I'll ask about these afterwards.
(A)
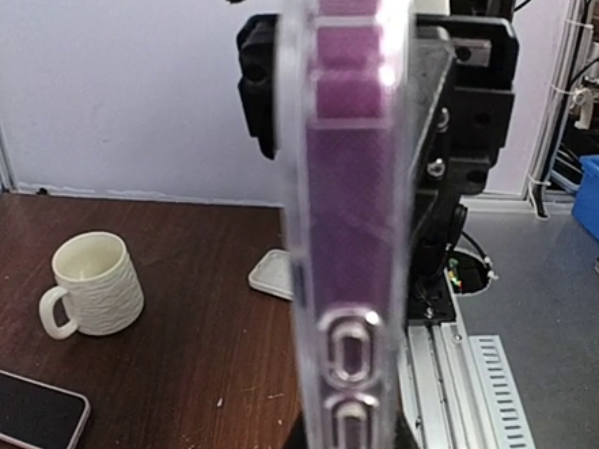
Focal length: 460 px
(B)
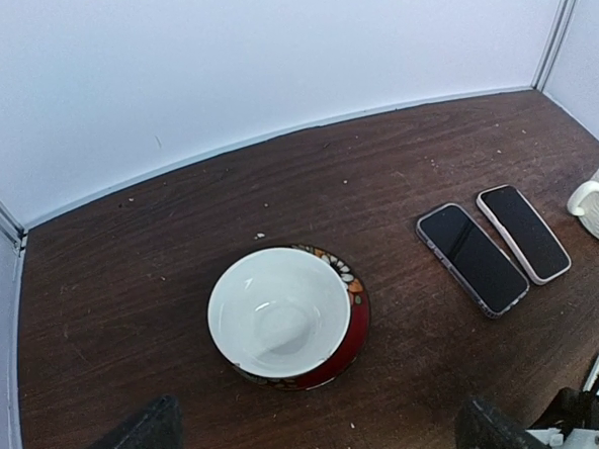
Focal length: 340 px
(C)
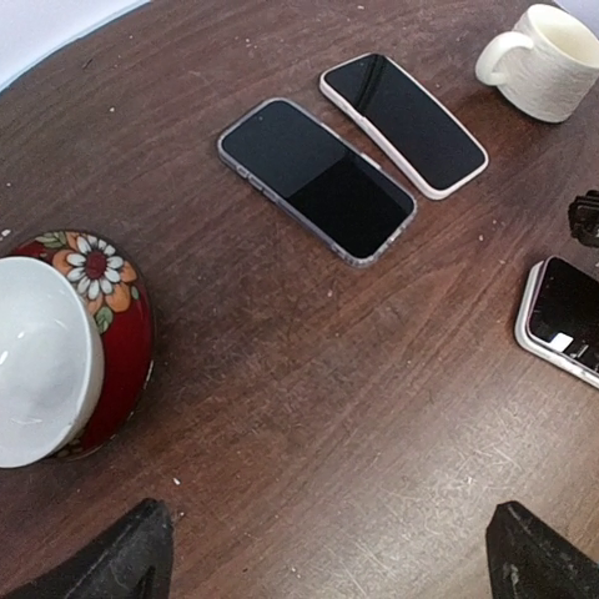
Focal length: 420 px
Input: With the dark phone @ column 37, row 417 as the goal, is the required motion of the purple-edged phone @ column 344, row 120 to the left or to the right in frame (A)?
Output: Left
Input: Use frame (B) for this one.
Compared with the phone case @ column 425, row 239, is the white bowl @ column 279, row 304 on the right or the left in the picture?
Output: Left
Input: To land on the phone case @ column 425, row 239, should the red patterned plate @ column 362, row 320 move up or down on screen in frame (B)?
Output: Up
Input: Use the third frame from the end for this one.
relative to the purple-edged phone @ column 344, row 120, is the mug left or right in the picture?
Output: Left
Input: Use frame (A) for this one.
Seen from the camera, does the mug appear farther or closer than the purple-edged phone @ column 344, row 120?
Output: Farther
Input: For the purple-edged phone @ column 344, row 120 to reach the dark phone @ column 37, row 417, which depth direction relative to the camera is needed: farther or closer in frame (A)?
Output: Farther
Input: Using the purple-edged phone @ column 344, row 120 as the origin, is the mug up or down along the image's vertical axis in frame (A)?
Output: Down
